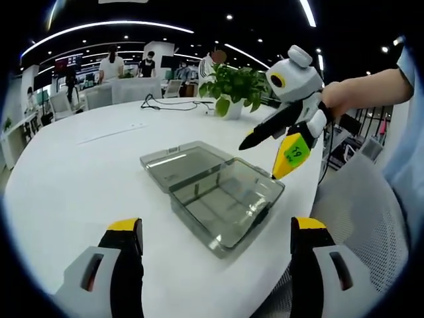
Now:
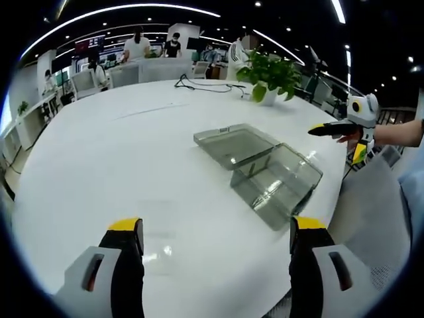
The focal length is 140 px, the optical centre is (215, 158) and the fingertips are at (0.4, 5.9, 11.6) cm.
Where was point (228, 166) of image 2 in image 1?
[166, 189]
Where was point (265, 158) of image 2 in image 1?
[214, 176]
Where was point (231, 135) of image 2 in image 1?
[182, 154]
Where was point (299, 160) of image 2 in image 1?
[256, 175]
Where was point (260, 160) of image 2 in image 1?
[208, 179]
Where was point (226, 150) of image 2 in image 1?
[172, 171]
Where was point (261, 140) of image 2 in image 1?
[215, 156]
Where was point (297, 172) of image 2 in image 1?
[254, 188]
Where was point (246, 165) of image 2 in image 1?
[187, 187]
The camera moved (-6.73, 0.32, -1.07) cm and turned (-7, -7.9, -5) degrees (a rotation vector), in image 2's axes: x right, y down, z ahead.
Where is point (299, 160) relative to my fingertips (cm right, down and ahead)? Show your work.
Same point in image 1: (256, 175)
Lens distortion: too large to triangulate
Estimated depth ≈ 26.2 cm
Right of the camera ≈ 17.9 cm
Down from the camera ≈ 0.5 cm
Offset = (right, down, depth) − fingertips = (17.9, 0.5, 26.2) − (0.4, 5.9, 11.6) = (17.5, -5.4, 14.6) cm
Between the fingers? no
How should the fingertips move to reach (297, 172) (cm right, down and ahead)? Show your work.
Same point in image 1: (254, 188)
Lens distortion: too large to triangulate
Estimated depth ≈ 27.2 cm
Right of the camera ≈ 18.1 cm
Down from the camera ≈ 3.2 cm
Offset = (right, down, depth) − fingertips = (18.1, 3.2, 27.2) − (0.4, 5.9, 11.6) = (17.7, -2.7, 15.6) cm
Between the fingers? no
